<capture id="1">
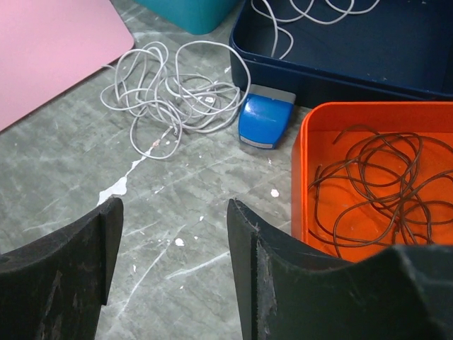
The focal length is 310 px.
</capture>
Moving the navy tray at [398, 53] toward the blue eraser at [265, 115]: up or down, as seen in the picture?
Down.
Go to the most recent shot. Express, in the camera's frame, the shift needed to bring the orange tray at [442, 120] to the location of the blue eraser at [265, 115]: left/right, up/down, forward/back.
Left: 12.8 cm, up: 1.0 cm, forward: 3.6 cm.
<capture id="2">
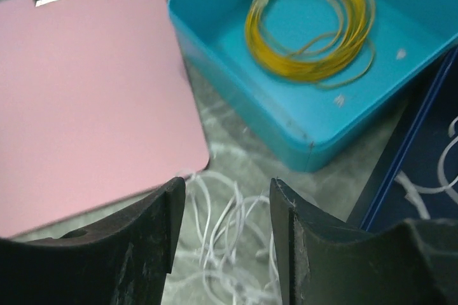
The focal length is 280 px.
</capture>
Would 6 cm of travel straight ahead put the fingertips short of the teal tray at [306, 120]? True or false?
True.
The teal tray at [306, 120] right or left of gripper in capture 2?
Right.
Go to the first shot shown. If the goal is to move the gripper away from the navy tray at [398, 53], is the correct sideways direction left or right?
Left.
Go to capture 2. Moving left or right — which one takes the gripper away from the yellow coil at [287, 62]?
Left.
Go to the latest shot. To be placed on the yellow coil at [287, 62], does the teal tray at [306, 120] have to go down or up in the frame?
Up.
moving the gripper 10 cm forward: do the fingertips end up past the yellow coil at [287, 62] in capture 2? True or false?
False.
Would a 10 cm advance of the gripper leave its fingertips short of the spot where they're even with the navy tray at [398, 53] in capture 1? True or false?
True.
